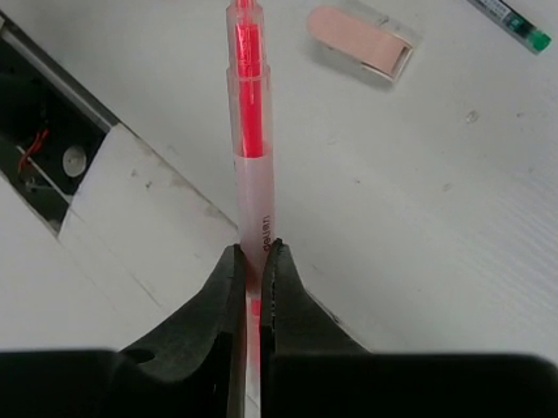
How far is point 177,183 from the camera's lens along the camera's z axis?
1.388 ft

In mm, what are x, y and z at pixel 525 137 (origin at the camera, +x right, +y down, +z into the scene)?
(146, -42, 302)

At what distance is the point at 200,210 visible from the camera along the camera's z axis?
412 millimetres

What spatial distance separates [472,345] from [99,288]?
1.033 feet

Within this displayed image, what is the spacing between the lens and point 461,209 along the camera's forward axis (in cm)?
32.0

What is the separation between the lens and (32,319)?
1.669 ft

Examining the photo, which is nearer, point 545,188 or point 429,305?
point 545,188

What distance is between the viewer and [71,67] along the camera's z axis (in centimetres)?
48.6

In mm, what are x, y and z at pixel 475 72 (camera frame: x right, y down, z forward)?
(121, -85, 316)

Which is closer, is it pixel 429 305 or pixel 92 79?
pixel 429 305

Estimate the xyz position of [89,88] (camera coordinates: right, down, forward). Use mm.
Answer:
(-176, -112, 474)

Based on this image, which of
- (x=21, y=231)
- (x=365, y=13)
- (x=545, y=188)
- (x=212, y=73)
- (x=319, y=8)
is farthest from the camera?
(x=21, y=231)

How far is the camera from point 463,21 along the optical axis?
12.56 inches

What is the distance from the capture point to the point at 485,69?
313 millimetres

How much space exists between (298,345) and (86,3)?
0.49m

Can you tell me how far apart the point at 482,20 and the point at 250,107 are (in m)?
0.26

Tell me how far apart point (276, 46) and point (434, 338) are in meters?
0.23

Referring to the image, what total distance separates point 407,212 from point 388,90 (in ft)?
0.27

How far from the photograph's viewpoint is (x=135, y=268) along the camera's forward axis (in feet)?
1.46

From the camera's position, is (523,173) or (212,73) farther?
(212,73)

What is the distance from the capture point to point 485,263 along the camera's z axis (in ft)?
1.03

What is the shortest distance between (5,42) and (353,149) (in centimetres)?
40.5

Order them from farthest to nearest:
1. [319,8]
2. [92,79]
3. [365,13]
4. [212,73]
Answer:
1. [92,79]
2. [212,73]
3. [365,13]
4. [319,8]
